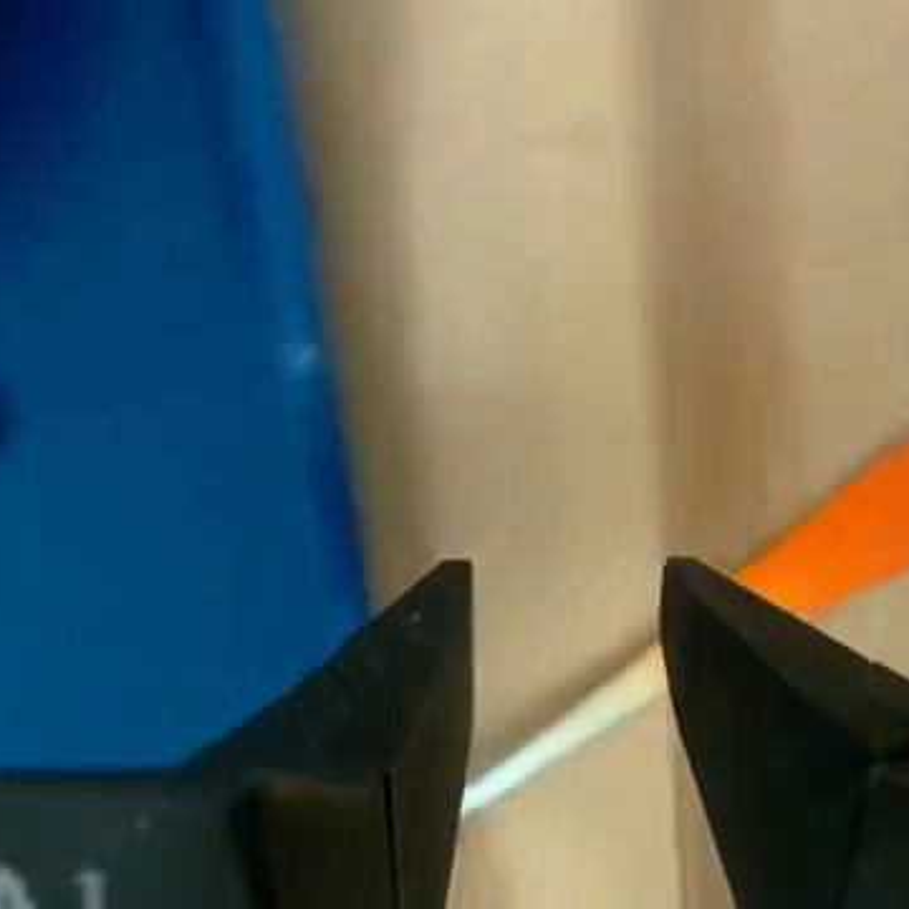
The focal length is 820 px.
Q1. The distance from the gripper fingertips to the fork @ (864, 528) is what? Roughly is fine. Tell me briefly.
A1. From the end effector fingertips to the fork @ (864, 528) it is 7 cm.

